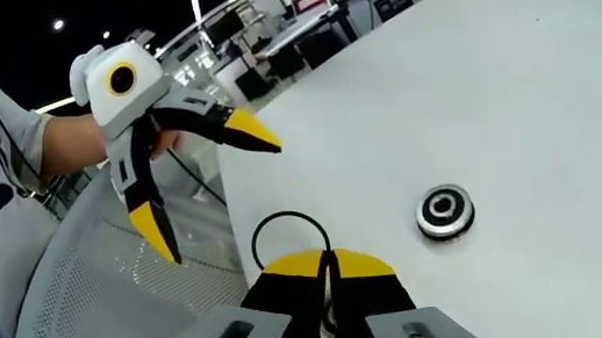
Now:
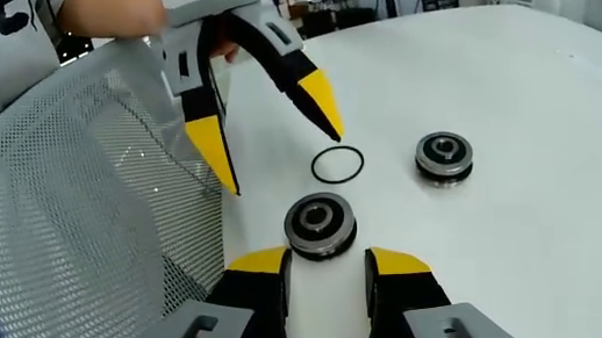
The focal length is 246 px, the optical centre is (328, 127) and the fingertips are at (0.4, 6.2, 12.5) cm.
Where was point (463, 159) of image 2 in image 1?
[463, 210]
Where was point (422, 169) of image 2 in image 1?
[426, 232]
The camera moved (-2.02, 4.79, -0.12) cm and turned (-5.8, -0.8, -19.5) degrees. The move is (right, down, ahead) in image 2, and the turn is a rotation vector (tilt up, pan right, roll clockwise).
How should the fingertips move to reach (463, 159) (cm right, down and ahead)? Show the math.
In image 1: (463, 210)
Lens distortion: too large to triangulate
Estimated depth ≈ 14.6 cm
Right of the camera ≈ 9.0 cm
Down from the camera ≈ 2.2 cm
From the fingertips = (right, down, depth) - fingertips = (9.0, 2.2, 14.6) - (0.4, 6.2, 12.5) = (8.6, -4.0, 2.1) cm
Is that point where the fingertips would close? no
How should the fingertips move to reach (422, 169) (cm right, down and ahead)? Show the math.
In image 1: (426, 232)
Lens distortion: too large to triangulate
Estimated depth ≈ 15.7 cm
Right of the camera ≈ 6.4 cm
Down from the camera ≈ 2.8 cm
From the fingertips = (right, down, depth) - fingertips = (6.4, 2.8, 15.7) - (0.4, 6.2, 12.5) = (6.0, -3.4, 3.2) cm
Is that point where the fingertips would close? no
